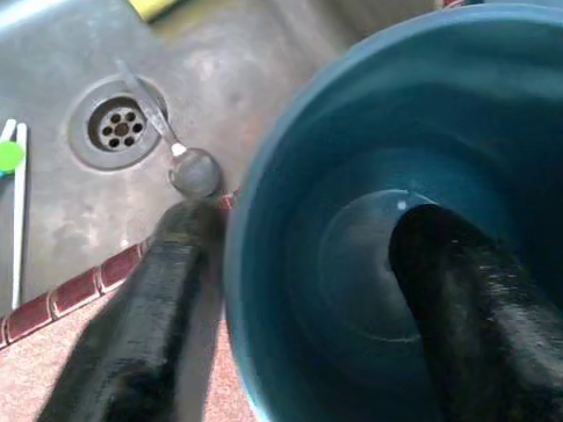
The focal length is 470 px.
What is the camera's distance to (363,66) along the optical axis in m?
0.075

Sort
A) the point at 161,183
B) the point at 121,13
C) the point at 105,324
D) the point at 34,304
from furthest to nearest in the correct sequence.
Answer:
the point at 121,13 > the point at 161,183 > the point at 34,304 > the point at 105,324

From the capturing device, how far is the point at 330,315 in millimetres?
125

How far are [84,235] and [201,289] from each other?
1.049 feet

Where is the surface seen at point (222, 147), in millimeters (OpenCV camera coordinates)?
(-47, -50, 367)

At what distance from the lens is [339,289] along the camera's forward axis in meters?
0.129

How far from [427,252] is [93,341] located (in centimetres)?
5.6

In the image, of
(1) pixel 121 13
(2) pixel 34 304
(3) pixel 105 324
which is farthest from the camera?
(1) pixel 121 13

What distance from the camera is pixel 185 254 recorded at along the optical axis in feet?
0.246

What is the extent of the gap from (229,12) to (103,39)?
11.3 centimetres

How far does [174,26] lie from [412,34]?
1.204 feet

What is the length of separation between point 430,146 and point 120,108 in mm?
319

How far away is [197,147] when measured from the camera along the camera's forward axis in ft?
1.209

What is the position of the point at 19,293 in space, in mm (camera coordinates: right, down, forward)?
(-198, 62, 349)

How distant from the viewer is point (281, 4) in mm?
381

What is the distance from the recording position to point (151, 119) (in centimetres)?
37.7

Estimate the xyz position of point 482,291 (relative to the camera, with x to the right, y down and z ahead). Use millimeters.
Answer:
(28, 11, 66)

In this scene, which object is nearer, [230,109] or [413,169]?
[413,169]

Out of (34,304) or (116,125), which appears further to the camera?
(116,125)

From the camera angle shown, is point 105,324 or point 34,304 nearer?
point 105,324

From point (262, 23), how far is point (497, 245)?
350 millimetres

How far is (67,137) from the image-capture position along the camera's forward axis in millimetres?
382

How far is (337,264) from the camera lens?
0.131 meters
